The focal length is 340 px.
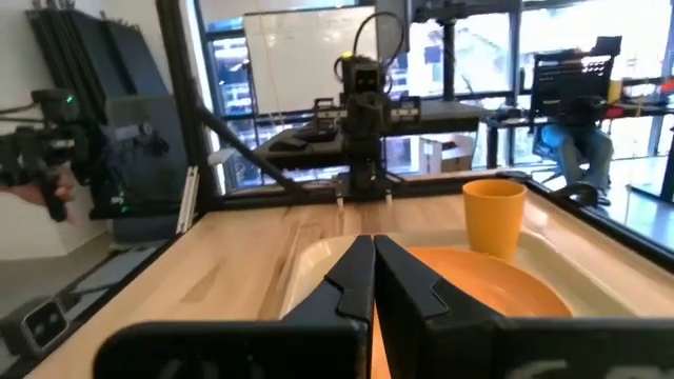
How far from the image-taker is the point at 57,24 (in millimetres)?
2412

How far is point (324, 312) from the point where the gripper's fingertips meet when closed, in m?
0.051

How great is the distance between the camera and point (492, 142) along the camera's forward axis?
2794 millimetres

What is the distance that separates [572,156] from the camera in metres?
3.002

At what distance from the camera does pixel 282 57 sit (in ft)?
10.489

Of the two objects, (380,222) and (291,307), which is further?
(380,222)

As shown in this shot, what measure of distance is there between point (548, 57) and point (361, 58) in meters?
2.206

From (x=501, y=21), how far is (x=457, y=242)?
3.653 m

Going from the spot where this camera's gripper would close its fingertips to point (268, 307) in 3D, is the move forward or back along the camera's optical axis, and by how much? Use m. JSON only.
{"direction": "forward", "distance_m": 0.310}

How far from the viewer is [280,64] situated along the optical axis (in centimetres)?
321.5

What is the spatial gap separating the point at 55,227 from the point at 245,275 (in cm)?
309.8

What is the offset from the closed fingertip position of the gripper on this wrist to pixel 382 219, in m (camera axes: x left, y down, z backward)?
(-0.067, 0.036, -0.554)

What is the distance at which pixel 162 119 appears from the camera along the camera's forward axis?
1.790 meters

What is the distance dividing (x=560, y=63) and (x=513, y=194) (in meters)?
2.316

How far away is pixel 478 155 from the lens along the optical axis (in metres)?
3.221

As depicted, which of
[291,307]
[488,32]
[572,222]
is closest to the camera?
[291,307]

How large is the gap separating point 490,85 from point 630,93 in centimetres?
127.7

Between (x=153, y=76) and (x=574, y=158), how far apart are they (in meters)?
3.657

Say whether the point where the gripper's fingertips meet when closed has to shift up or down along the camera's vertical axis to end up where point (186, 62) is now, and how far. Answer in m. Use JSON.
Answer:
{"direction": "up", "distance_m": 0.281}

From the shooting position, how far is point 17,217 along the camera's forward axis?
266.4 centimetres

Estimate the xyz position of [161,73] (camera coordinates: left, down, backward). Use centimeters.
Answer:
(149.7, -97.9, -279.8)

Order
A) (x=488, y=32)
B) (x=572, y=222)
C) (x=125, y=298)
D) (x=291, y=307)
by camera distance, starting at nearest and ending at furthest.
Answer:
(x=291, y=307), (x=125, y=298), (x=572, y=222), (x=488, y=32)

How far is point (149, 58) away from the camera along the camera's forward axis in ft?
9.011

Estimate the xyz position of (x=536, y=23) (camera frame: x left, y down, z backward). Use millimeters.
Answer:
(-1922, -1667, -3353)

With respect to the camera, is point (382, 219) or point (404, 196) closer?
point (382, 219)

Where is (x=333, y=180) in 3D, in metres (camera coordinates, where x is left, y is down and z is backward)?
(0.024, -0.028, -0.867)

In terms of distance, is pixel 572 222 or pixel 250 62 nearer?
pixel 572 222
